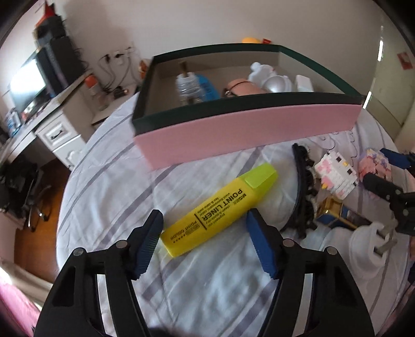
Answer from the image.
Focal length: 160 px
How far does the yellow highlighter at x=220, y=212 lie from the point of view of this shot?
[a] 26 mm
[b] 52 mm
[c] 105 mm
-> [c] 105 mm
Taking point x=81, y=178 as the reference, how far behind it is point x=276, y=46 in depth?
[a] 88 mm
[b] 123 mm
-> [a] 88 mm
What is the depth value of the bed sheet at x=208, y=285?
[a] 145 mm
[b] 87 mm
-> [b] 87 mm
